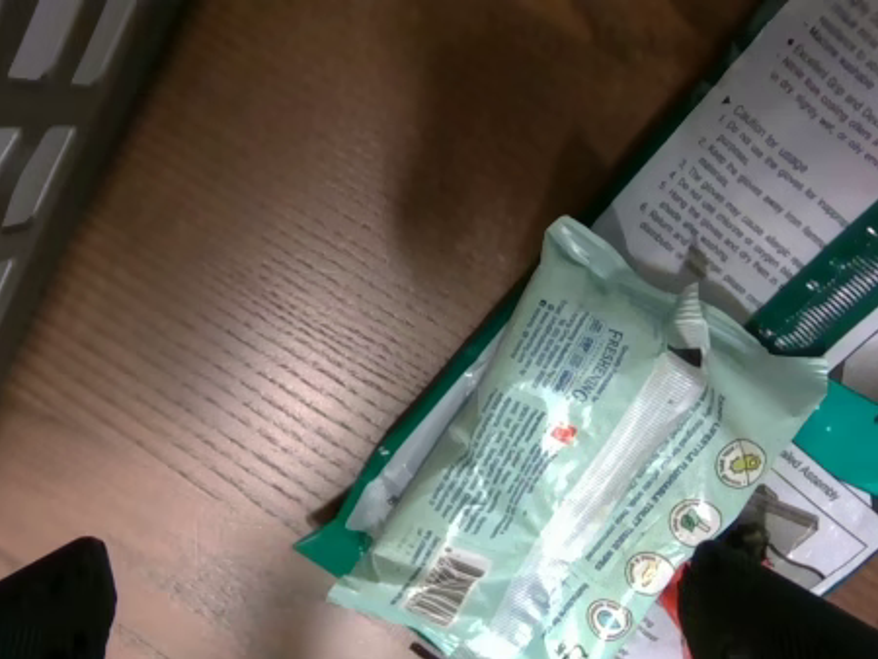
left or right from the jaws to the pale green packet at pixel 592,468: Right.
the pale green packet at pixel 592,468 along-axis offset from the gripper tips: 6.5 cm.
